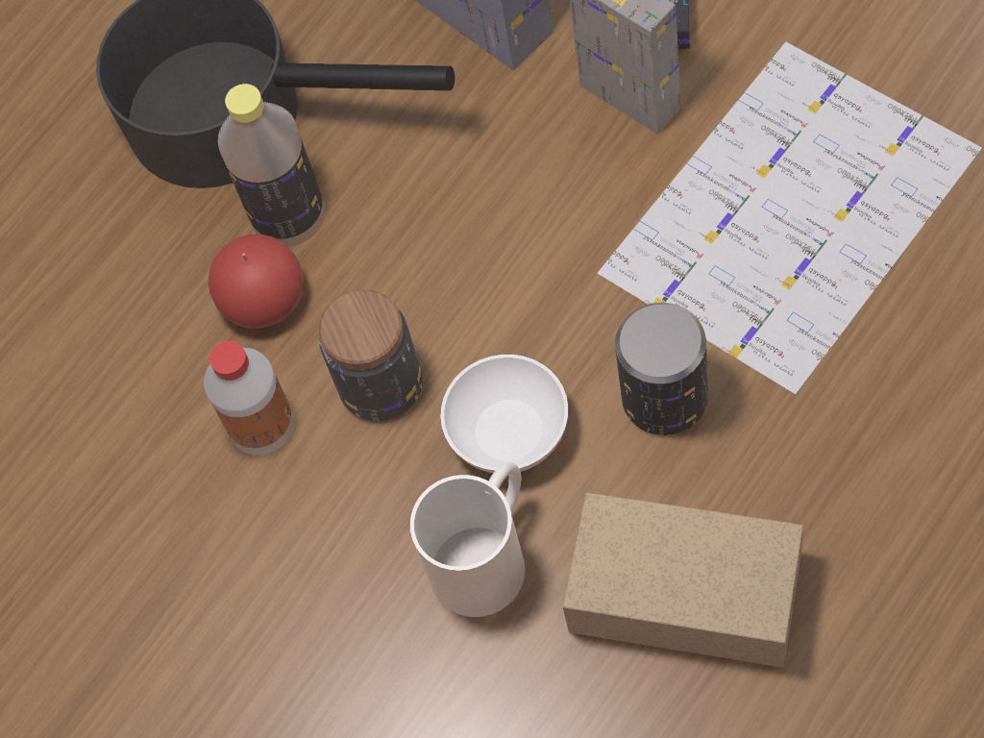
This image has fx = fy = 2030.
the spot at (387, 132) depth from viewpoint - 6.2 ft
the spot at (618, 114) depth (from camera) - 6.2 ft
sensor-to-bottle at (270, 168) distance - 5.7 ft
